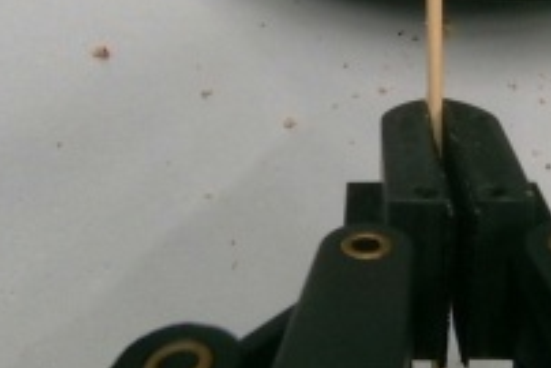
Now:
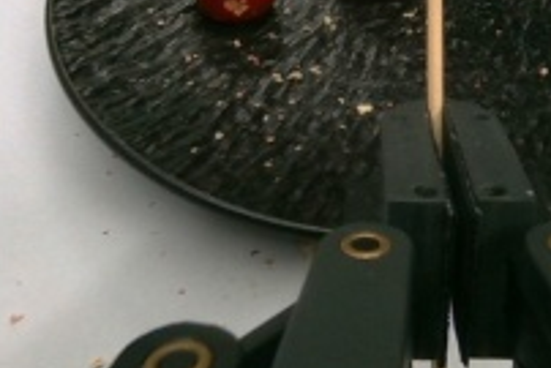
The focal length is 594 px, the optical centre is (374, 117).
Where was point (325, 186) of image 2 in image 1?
out of view
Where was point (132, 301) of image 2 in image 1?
[303, 75]
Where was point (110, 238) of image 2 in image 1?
[268, 29]
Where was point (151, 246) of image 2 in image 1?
[307, 33]
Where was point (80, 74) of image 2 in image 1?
out of view
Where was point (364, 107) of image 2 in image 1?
out of view
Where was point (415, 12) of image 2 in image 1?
out of view
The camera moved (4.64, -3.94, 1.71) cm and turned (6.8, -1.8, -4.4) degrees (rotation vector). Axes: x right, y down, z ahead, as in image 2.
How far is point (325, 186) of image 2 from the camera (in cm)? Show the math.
Match in image 1: out of view, so can't triangulate
Depth by eye ~ 15.4 cm
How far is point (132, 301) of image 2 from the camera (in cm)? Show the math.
Match in image 1: (303, 75)
Lens distortion: small
Corrected for the turn = (303, 75) rotated by (-6.8, 1.8, 4.4) degrees = (323, 141)
Parallax in x = 323 - 132 = 191 px
Pixels from centre = 323 - 374 = -51 px
Depth = (focal length * move right - pixels from centre * move ahead) / parallax = (594 * 4.64 - (-51) * 1.71) / 191 = (2756.16 - (-87.21)) / 191 = 2843.37 / 191 = 14.9 cm
